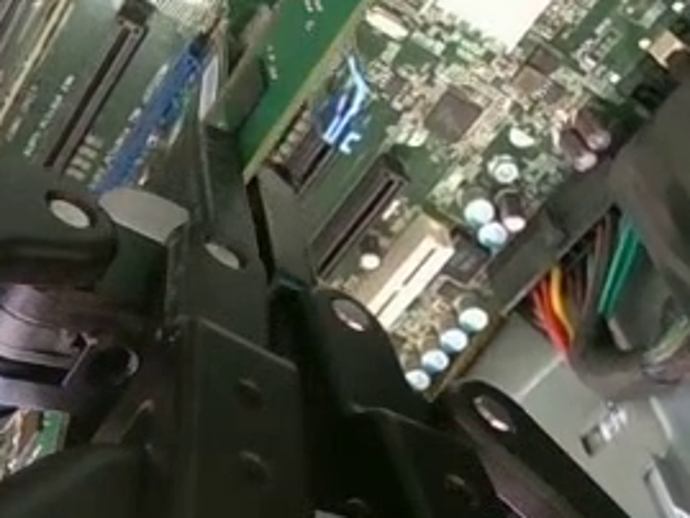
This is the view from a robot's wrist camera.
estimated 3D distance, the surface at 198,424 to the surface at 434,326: 9.0 inches
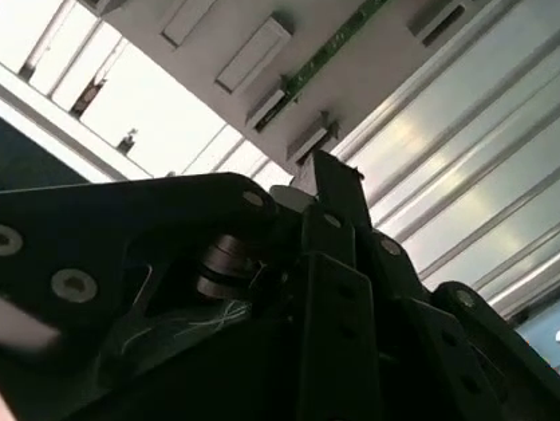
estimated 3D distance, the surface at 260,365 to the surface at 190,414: 0.6 inches
